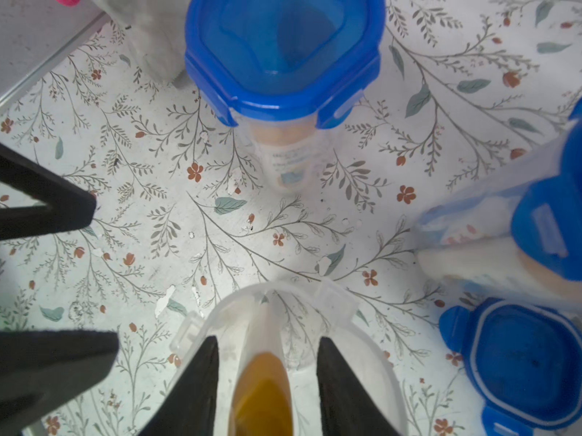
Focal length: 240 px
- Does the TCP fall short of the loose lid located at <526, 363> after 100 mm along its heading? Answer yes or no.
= no
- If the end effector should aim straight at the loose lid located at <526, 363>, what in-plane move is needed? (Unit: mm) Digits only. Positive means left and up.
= -202, -96
